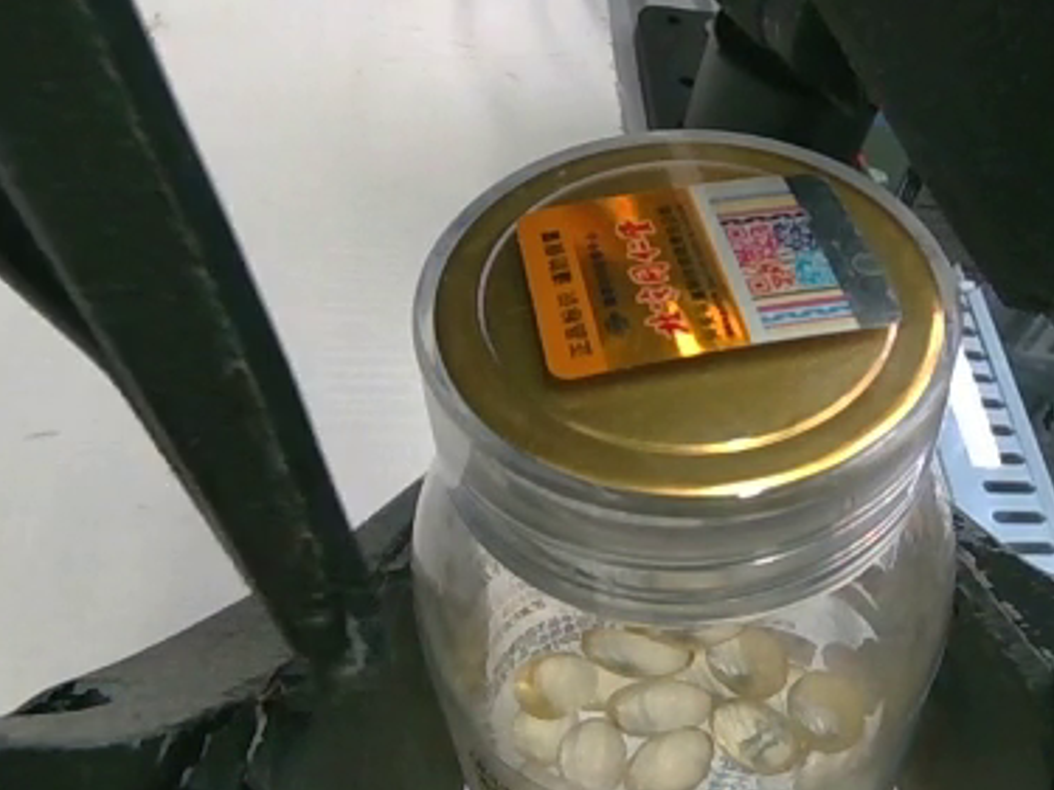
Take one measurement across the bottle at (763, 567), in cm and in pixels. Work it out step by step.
Actual size ≈ 4.8 cm
Endpoints: (414, 564), (953, 570)
Apparent size = √((953 - 414)² + (570 - 564)²) = 539 px
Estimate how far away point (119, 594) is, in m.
0.264
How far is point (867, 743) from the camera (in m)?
0.094
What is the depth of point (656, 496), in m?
0.067
